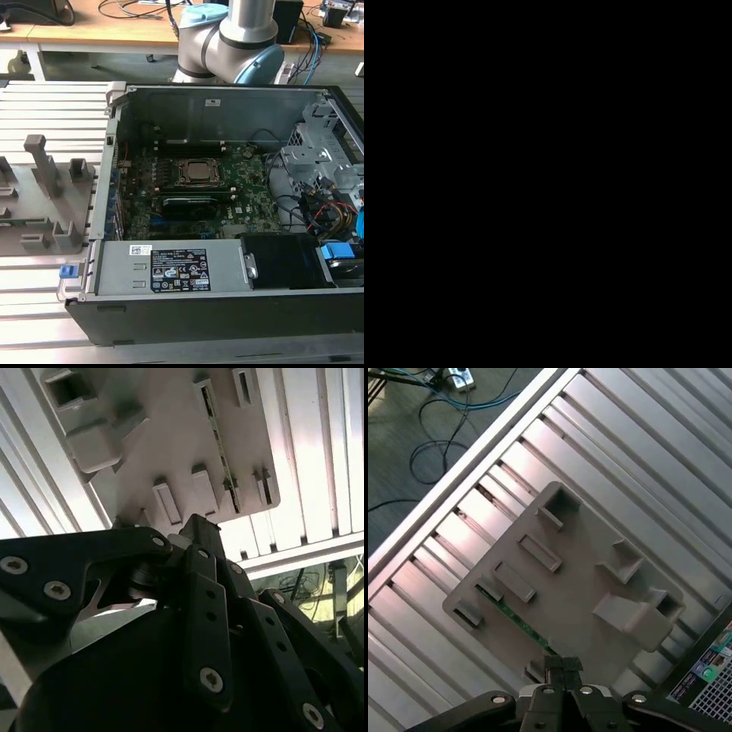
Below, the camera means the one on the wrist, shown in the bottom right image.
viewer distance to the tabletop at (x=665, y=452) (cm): 38.4
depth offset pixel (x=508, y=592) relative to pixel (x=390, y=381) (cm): -83.4
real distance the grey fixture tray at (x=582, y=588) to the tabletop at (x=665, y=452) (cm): 20.2
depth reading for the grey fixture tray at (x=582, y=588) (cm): 36.1
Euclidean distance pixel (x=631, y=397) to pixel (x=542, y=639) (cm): 32.0
